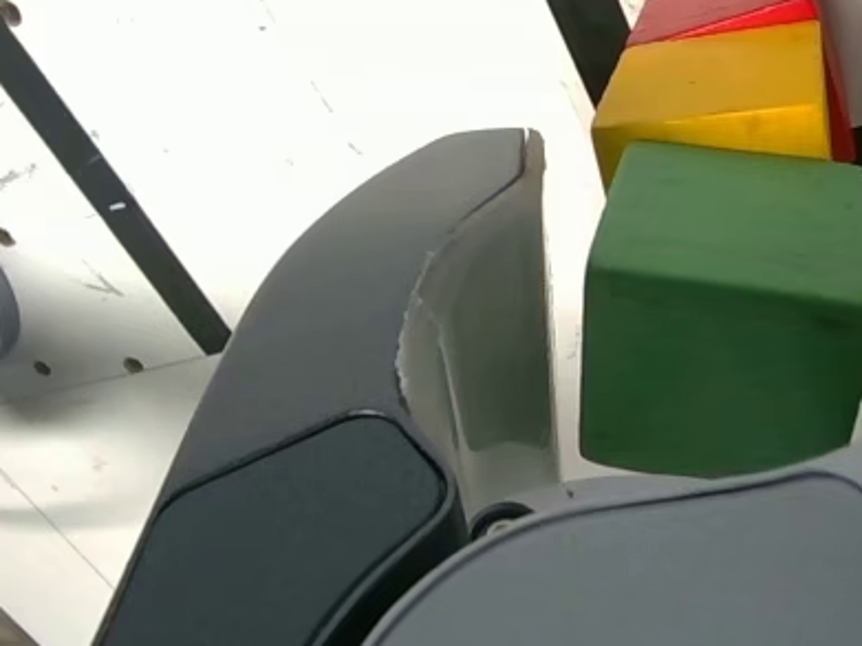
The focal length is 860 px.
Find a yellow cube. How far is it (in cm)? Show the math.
Position in the image: (744, 91)
Edge pixels: (595, 116), (825, 89)
Apparent size = √((825 - 595)² + (116 - 89)²) = 232 px
True size ≈ 4.0 cm
Distance = focal length × true size / apparent size = 860 × 4.0 / 232 = 14.8 cm
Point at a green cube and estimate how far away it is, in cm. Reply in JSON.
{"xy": [733, 283], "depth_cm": 11.3}
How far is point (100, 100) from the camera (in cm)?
28.1
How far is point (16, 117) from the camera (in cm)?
29.5
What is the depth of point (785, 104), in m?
0.141
